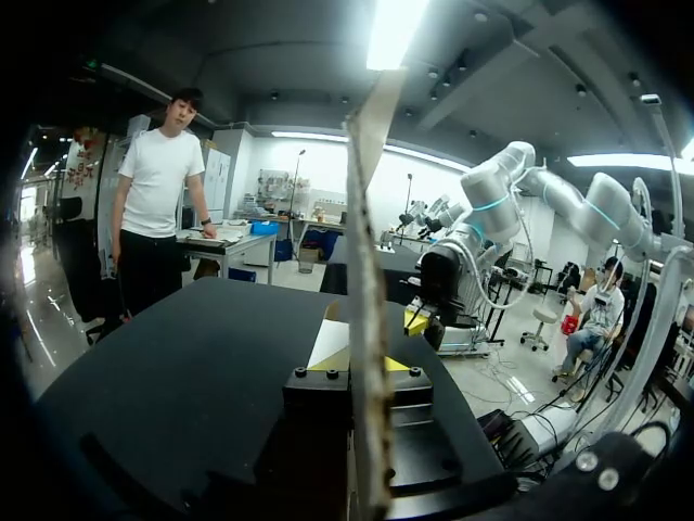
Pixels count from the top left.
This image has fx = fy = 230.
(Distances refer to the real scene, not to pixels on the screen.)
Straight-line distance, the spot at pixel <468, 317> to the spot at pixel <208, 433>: 1.92 m.
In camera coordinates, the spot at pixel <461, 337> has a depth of 1.59 m.
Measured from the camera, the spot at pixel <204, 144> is 2.63 m away.
